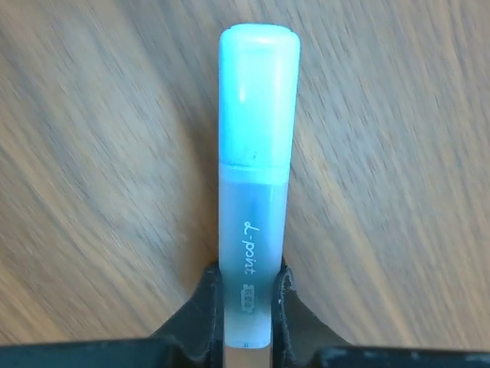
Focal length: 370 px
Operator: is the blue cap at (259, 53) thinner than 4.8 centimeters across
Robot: Yes.
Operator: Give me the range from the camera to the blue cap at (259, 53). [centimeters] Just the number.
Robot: 9.8
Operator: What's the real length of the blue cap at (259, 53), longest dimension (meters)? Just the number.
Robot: 0.039
